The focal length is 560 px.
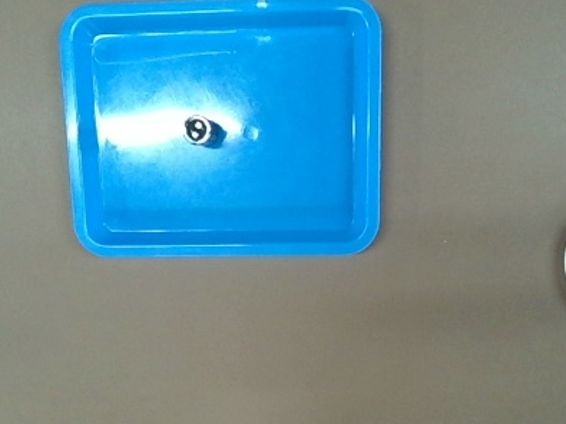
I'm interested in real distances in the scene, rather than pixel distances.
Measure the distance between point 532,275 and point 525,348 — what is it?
0.283 feet

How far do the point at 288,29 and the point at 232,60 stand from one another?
0.222 feet

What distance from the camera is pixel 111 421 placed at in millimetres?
657

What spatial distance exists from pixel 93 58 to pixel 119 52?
0.029m

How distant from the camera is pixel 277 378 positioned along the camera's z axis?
64.3 centimetres

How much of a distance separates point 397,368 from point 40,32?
1.802 ft

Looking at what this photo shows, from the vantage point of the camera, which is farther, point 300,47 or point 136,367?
point 136,367

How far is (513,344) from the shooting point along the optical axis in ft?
2.061

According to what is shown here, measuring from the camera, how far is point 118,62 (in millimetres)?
619

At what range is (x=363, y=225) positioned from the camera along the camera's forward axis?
0.600 metres

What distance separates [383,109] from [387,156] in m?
0.051

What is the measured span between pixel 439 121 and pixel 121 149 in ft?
1.150

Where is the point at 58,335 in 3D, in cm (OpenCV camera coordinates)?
(-26.9, 14.8, 65.0)

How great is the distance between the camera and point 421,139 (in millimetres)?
613

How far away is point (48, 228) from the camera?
2.097 feet

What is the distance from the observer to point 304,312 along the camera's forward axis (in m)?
0.635

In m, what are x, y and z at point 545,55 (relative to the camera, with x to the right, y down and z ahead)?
(0.276, -0.164, 0.600)

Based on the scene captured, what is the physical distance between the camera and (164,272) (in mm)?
638

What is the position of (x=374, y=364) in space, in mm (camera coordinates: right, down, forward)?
(107, 179, 637)

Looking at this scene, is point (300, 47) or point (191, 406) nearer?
point (300, 47)
